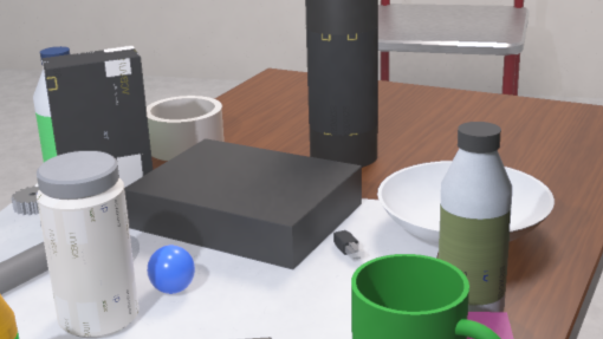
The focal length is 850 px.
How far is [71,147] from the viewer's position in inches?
31.42

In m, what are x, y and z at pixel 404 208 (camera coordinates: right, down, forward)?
(0.097, 0.037, 0.810)

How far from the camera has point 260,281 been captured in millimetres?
716

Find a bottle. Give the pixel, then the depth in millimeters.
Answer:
(342, 39), 867 millimeters

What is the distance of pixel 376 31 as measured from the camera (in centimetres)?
88.7

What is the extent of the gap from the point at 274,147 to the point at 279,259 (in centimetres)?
27.8

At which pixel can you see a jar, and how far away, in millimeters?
(88,243), 606 millimeters

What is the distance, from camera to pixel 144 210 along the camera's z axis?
0.791 meters

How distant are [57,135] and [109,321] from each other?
229 mm

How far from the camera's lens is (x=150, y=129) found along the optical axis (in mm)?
961

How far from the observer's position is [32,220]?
32.81 inches

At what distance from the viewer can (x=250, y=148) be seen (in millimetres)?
878

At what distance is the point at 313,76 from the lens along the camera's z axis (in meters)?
0.899

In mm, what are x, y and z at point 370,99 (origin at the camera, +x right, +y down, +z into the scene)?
(73, -74, 906)
